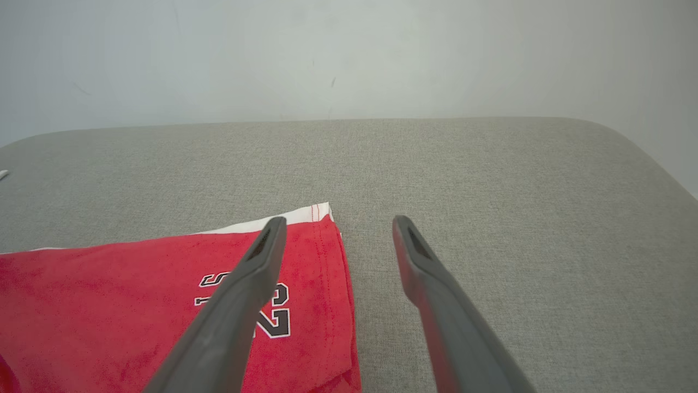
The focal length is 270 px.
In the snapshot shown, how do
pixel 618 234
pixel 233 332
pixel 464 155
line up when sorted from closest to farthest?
pixel 233 332, pixel 618 234, pixel 464 155

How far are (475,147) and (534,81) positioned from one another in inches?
10.68

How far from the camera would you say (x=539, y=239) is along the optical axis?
0.214 meters

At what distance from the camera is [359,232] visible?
0.225 meters

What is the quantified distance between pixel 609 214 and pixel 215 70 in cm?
61.0

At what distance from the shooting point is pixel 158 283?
188mm

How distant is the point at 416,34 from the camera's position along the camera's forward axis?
1.406ft

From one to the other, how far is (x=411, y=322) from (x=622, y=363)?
0.426ft

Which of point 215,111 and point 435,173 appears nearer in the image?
point 435,173

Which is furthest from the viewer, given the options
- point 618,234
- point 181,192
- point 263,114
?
point 263,114

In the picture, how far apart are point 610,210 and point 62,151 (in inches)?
26.49

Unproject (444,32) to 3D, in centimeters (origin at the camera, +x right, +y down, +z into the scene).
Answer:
(15.6, -26.1, 42.3)

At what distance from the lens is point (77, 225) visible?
0.817ft

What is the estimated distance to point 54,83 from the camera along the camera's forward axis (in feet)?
1.792

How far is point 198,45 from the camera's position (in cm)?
47.0

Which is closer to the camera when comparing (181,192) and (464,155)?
(181,192)

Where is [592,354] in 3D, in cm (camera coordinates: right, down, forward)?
(15.2, 9.9, 15.7)

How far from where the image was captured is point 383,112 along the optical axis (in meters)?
0.526

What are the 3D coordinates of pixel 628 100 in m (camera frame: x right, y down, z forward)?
(0.512, -0.172, 0.460)

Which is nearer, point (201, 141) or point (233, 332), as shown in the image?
point (233, 332)

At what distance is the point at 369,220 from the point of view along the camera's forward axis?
23.3cm

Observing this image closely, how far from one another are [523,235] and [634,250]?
0.297ft

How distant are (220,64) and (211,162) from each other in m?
0.284
